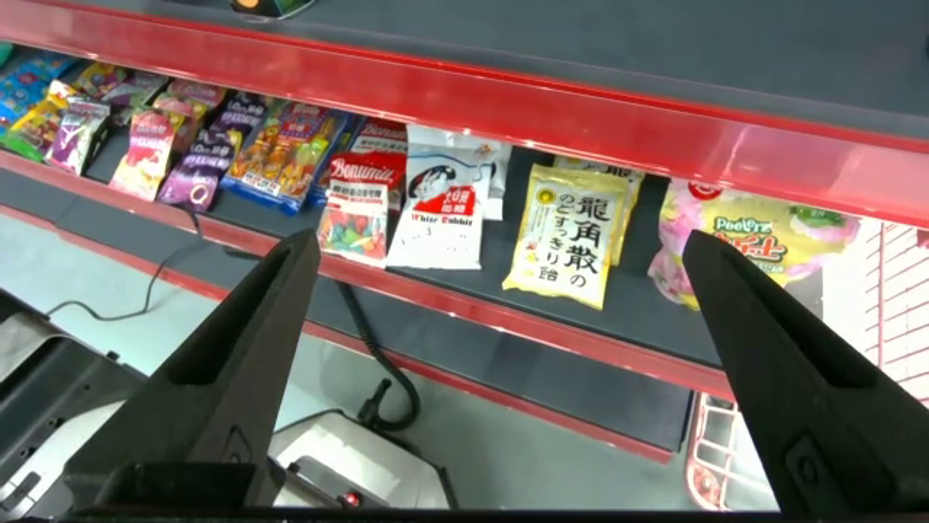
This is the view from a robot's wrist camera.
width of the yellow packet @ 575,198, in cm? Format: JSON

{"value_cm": 12.5}

